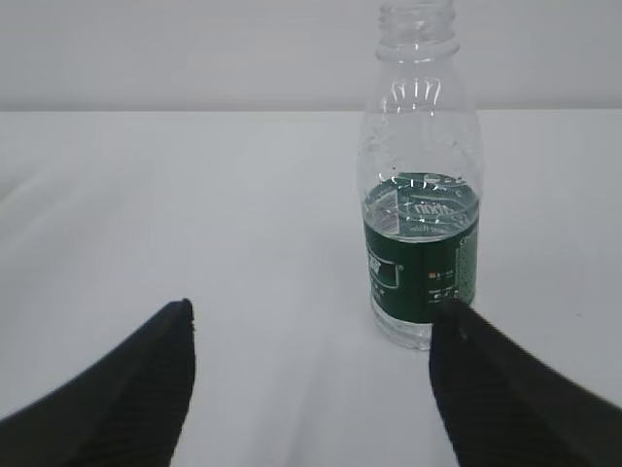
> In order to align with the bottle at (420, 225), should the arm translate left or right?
right
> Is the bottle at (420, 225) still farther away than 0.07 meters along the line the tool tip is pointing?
yes
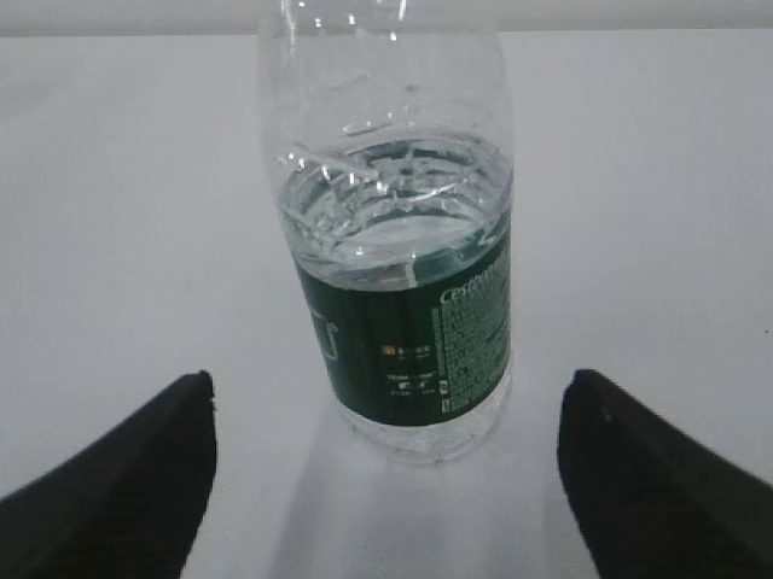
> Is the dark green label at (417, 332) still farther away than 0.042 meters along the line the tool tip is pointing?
no
